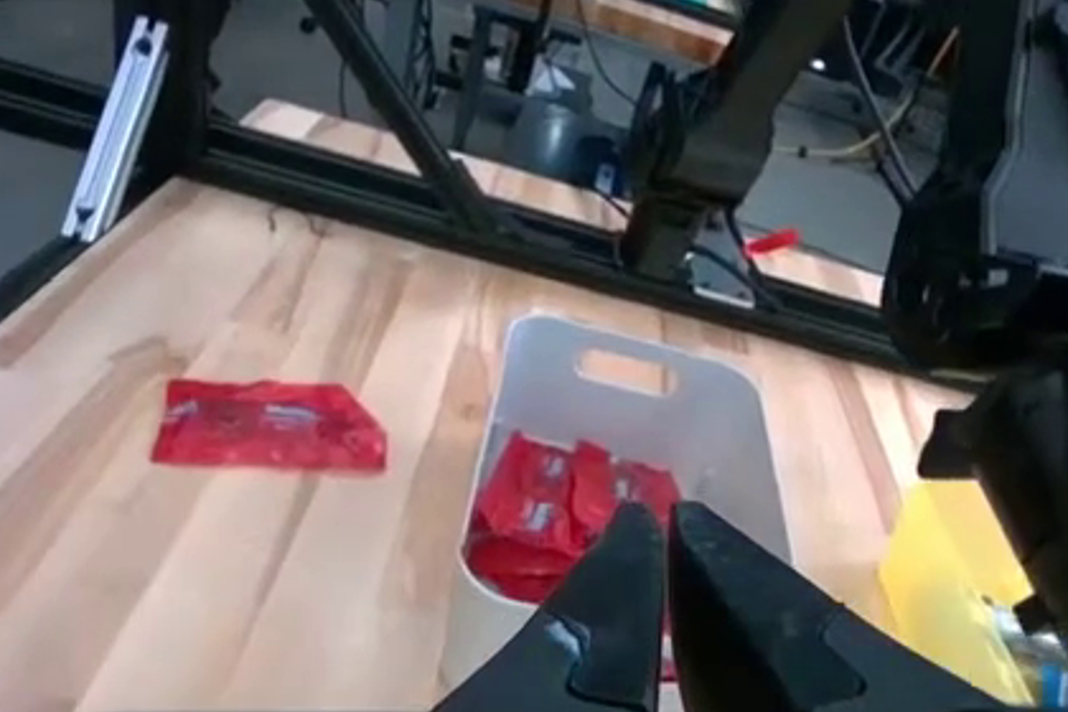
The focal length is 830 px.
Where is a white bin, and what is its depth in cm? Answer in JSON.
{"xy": [687, 428], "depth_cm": 47.2}
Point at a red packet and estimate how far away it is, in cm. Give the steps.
Location: (280, 425)
Endpoints: (165, 420), (383, 430)
Apparent size = √((383 − 165)² + (430 − 420)²) = 218 px
Physical size ≈ 10.6 cm
Depth = focal length × physical size / apparent size = 830 × 10.6 / 218 = 40.4 cm
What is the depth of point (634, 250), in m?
0.633
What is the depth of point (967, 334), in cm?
27.7
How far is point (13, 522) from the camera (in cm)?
34.5
